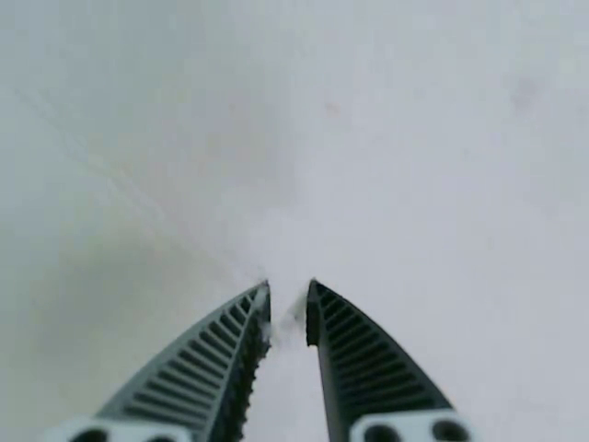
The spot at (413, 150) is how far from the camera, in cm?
Roughly 17.4 centimeters.
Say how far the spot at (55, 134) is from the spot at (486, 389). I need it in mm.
They're about 214 millimeters apart.
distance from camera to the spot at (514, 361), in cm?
About 18.4 centimeters.
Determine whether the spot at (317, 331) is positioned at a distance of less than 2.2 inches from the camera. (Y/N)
N
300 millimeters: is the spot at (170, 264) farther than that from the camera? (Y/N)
N
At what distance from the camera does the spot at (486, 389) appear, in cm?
Depth: 18.5 centimeters.
